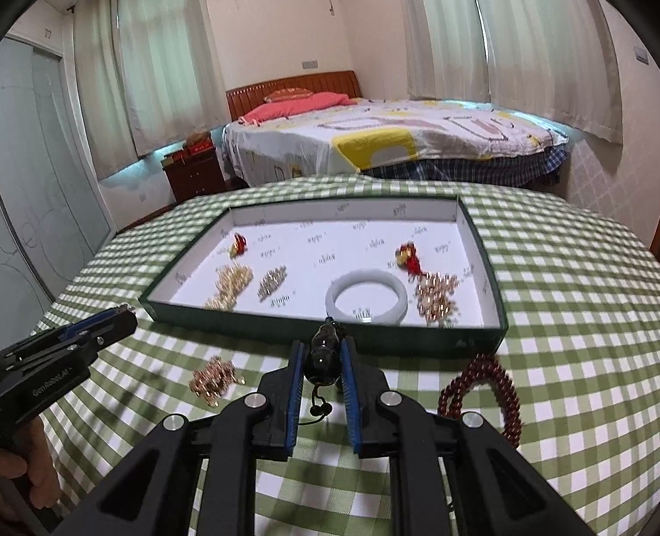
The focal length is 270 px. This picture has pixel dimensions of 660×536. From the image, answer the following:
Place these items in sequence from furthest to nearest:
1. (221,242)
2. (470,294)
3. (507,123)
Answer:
(507,123) → (221,242) → (470,294)

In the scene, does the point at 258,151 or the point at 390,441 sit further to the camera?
the point at 258,151

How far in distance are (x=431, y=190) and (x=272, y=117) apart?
187.6 cm

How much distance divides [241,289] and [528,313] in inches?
11.06

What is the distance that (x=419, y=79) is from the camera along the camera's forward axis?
165.8cm

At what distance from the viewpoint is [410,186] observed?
1.344 ft

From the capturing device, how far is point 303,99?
76.00 inches

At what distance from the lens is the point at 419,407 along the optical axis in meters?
0.070

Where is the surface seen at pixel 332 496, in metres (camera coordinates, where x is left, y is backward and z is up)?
(-0.003, -0.110, -0.127)

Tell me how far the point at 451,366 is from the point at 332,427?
3.64 inches

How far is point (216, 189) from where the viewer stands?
2071 mm

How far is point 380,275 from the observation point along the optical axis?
0.246m

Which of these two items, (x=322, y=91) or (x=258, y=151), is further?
(x=322, y=91)

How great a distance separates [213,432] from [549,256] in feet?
1.160

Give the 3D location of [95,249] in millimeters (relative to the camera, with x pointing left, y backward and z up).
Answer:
(1924, -1582, 186)

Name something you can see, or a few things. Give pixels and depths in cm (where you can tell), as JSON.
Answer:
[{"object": "dark pendant", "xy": [325, 361], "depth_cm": 11.0}, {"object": "pale bangle", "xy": [367, 300]}]

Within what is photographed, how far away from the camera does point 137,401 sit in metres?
0.168

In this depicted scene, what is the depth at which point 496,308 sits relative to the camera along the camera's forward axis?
0.167 meters
